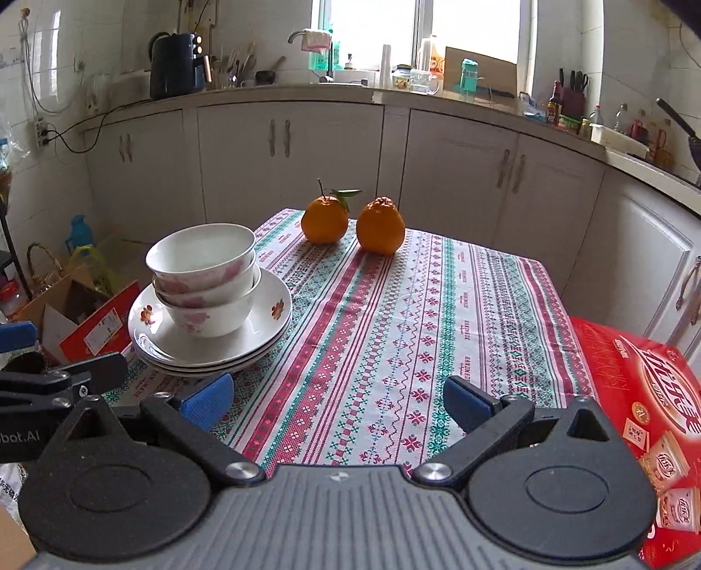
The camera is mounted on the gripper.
I want the one farther from the camera, the bowls located at x=204, y=281 or the spot at x=130, y=181.
=> The spot at x=130, y=181
I want the one farther from the camera, the spot at x=265, y=320 or the spot at x=435, y=36.
=> The spot at x=435, y=36
I want the one farther from the camera, the spot at x=388, y=236 or the spot at x=210, y=189.
=> The spot at x=210, y=189
